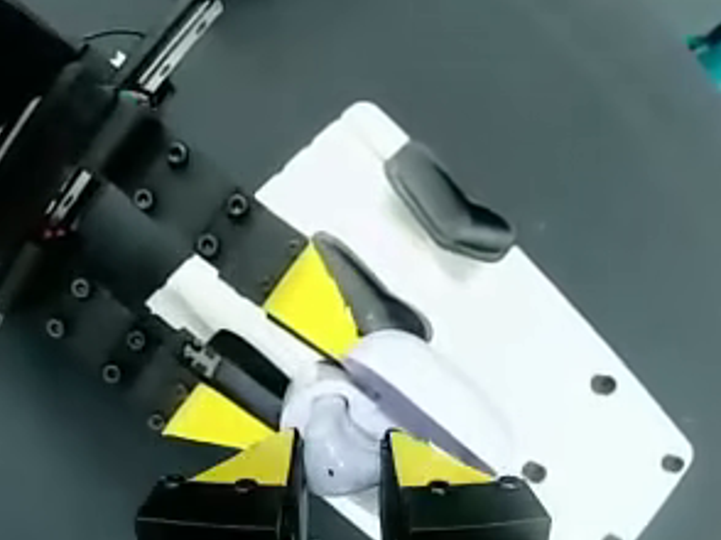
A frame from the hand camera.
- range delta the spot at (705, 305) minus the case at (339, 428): 18 centimetres
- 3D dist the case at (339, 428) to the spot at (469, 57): 24 centimetres
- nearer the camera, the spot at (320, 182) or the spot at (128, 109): the spot at (128, 109)
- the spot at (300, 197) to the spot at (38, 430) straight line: 19 centimetres
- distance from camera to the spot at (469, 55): 28 centimetres
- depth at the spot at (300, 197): 25 centimetres
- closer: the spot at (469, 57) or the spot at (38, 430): the spot at (38, 430)
